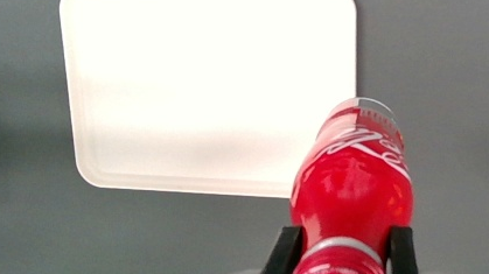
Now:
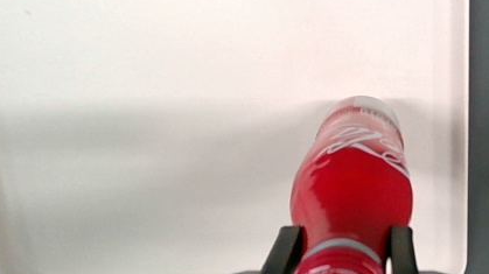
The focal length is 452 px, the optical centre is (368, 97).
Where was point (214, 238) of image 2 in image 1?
[204, 156]
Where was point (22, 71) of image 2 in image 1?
[102, 47]
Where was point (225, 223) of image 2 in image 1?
[212, 146]
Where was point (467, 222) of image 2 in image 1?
hidden
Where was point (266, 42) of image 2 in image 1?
[241, 37]
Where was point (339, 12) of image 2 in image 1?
[283, 22]
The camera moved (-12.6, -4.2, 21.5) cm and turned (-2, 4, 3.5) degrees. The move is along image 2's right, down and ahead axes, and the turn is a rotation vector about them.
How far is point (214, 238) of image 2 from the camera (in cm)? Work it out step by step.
Same point in image 1: (204, 156)
Lens distortion: small
With the camera's turn undone = (204, 156) rotated by (2, -4, -3.5) degrees = (172, 153)
Shift in y = 153 - 238 = -85 px
Pixels from centre = 153 - 97 = 56 px
Depth = (focal length * move down - pixels from centre * move ahead) / shift = (452 * (-4.2) - 56 * 21.5) / (-85) = (-1898.4 - 1204) / (-85) = -3102.4 / (-85) = 36.5 cm
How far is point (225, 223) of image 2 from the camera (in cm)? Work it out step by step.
Same point in image 1: (212, 146)
Lens distortion: small
With the camera's turn undone = (212, 146) rotated by (2, -4, -3.5) degrees = (179, 142)
Shift in y = 142 - 223 = -81 px
Pixels from centre = 142 - 97 = 45 px
Depth = (focal length * move down - pixels from centre * move ahead) / shift = (452 * (-4.2) - 45 * 21.5) / (-81) = (-1898.4 - 967.5) / (-81) = -2865.9 / (-81) = 35.4 cm
